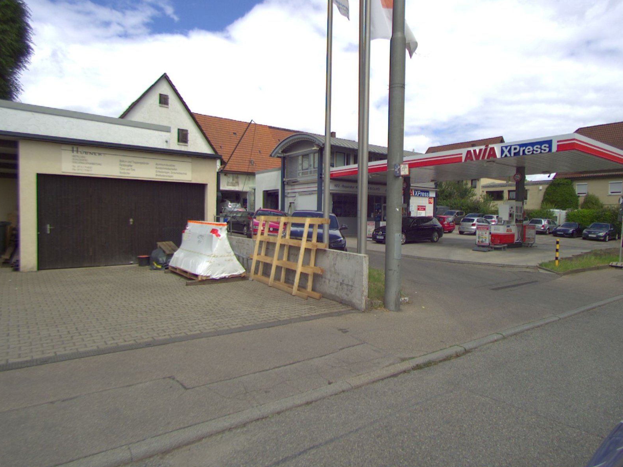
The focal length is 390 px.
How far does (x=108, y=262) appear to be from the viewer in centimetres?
1145

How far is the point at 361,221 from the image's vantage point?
992 centimetres

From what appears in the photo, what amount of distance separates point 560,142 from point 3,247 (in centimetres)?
1938

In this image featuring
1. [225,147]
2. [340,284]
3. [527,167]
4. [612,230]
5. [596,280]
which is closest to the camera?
[340,284]

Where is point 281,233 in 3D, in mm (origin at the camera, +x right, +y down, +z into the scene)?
(-667, 9, 8689)

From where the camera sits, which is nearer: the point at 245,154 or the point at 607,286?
the point at 607,286

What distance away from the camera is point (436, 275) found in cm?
1080

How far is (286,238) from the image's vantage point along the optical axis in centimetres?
860

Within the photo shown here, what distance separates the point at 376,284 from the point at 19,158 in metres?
9.18

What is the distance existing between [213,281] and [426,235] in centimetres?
1538

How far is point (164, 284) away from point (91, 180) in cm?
459

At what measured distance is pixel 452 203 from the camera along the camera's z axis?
47.5m

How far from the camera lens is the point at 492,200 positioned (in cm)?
5419

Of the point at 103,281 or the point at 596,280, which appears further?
the point at 596,280

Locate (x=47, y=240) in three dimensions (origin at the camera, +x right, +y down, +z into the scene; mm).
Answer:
(-7035, 164, 10556)

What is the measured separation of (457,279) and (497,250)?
322 inches

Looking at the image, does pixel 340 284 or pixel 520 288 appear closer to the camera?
pixel 340 284

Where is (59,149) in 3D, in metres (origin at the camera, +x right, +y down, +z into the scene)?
(-6.66, -2.13, 10.46)

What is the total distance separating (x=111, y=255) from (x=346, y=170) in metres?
15.8

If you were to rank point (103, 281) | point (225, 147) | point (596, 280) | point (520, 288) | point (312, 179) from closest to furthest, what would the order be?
1. point (103, 281)
2. point (520, 288)
3. point (596, 280)
4. point (312, 179)
5. point (225, 147)

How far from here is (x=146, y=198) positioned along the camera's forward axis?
12.1 metres

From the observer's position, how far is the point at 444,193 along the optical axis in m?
49.5

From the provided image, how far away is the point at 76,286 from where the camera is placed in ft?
27.2
